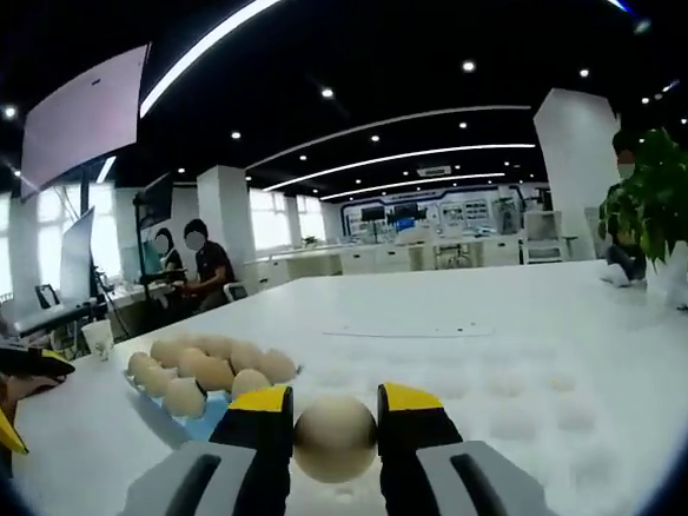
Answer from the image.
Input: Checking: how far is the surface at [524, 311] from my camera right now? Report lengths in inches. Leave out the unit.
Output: 14.3
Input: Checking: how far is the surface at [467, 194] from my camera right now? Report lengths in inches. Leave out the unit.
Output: 221.0
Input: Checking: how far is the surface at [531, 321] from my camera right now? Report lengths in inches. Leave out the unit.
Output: 12.5
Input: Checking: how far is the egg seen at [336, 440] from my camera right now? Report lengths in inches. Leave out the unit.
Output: 3.1
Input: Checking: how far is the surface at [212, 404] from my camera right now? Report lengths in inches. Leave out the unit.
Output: 6.8
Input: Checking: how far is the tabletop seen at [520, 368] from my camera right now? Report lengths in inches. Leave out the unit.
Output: 6.9
